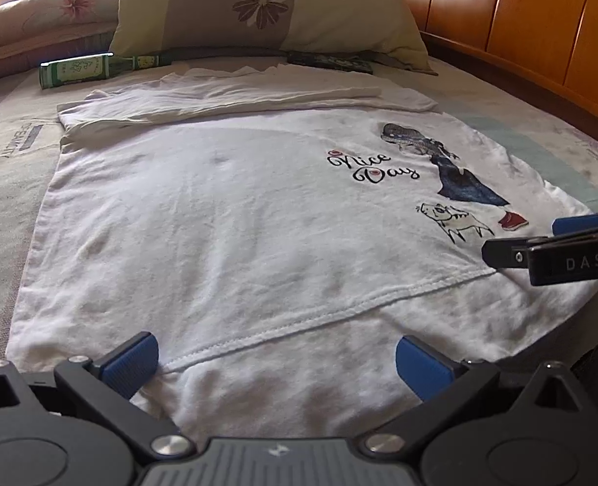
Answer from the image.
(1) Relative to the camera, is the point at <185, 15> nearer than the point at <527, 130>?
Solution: Nope
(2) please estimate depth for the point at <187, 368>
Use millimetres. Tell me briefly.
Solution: Looks like 142 mm.
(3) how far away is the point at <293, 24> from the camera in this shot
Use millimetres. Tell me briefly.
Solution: The depth is 616 mm.
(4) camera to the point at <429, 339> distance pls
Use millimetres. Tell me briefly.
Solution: About 165 mm.
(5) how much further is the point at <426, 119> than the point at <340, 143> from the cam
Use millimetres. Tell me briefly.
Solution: 94 mm behind.
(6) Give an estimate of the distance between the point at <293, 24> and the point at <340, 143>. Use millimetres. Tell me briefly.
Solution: roughly 442 mm
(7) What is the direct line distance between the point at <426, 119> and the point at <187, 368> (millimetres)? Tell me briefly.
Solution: Roughly 405 mm.
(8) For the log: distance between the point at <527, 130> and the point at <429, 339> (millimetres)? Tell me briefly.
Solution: Roughly 485 mm in a straight line.
